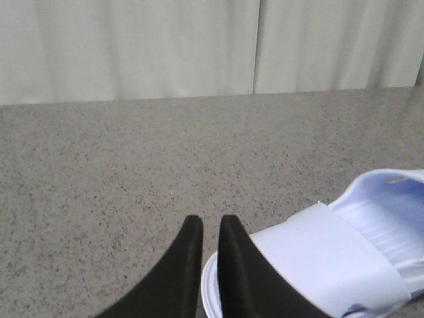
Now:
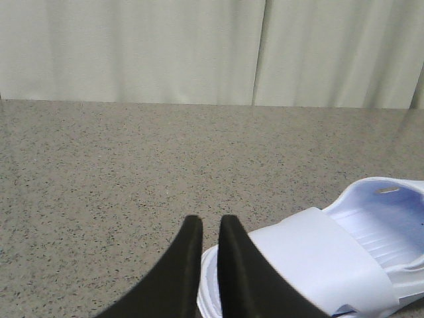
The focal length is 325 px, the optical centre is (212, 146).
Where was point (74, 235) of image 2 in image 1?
[80, 243]
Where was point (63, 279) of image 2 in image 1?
[72, 289]
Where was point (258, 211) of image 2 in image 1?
[264, 206]
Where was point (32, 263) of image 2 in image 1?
[40, 274]
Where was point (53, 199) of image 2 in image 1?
[57, 206]
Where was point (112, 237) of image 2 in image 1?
[118, 242]
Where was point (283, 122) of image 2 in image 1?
[286, 110]
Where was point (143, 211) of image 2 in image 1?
[148, 214]
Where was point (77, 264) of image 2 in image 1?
[85, 272]
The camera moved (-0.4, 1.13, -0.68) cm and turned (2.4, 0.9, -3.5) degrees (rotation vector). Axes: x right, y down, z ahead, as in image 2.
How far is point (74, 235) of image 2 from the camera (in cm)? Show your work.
Match in image 1: (80, 243)
Lens distortion: small
With the camera's turn undone = (80, 243) rotated by (-2.4, -0.9, 3.5) degrees = (66, 250)
Shift in y = 250 − 235 = 15 px
Pixels from centre = 250 − 146 = 104 px
Depth = (focal length × move down − pixels from centre × move ahead) ÷ shift = (325 × 1.13 − 104 × (-0.68)) ÷ 15 = (367.25 − (-70.72)) ÷ 15 = 437.97 ÷ 15 = 29.2 cm
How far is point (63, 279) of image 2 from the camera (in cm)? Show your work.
Match in image 1: (72, 289)
Lens distortion: small
With the camera's turn undone = (72, 289) rotated by (-2.4, -0.9, 3.5) degrees = (54, 297)
Shift in y = 297 − 279 = 18 px
Pixels from centre = 297 − 146 = 151 px
Depth = (focal length × move down − pixels from centre × move ahead) ÷ shift = (325 × 1.13 − 151 × (-0.68)) ÷ 18 = (367.25 − (-102.68)) ÷ 18 = 469.93 ÷ 18 = 26.1 cm
